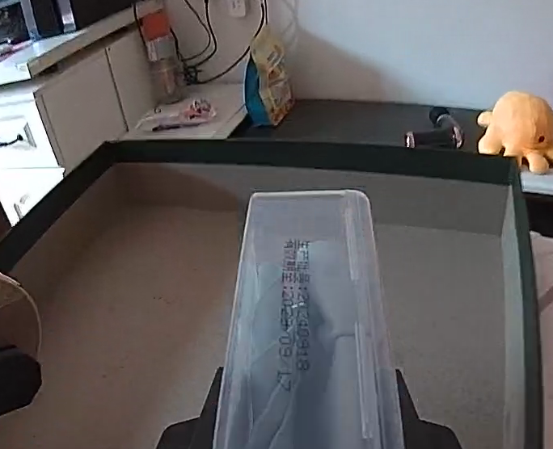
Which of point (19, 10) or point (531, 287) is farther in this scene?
point (19, 10)

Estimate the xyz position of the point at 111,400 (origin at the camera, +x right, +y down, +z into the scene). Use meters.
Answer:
(-0.082, 0.085, 0.224)

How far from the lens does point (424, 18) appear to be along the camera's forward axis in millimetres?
1117

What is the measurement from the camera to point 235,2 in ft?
4.033

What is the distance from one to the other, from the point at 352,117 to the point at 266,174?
94.1 cm

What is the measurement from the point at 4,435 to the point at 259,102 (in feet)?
3.471

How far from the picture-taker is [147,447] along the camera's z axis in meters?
0.201

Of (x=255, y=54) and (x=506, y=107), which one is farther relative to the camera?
(x=255, y=54)

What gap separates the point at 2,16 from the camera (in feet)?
4.545

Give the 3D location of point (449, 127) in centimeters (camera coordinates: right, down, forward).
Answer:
(37.1, -21.3, 102.0)

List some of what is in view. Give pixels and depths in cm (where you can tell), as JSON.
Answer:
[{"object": "clear rigid plastic box", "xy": [303, 379]}, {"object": "large shallow tray", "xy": [529, 322], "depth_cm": 17.2}]

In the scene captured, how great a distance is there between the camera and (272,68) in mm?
1195

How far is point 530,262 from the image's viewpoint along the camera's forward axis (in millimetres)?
194

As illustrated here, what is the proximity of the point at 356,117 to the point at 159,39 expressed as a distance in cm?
55.9

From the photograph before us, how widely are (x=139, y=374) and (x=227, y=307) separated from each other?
6.2 cm

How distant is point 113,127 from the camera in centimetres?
118.9

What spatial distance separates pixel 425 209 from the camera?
0.969 feet

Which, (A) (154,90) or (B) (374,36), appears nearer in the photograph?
(B) (374,36)
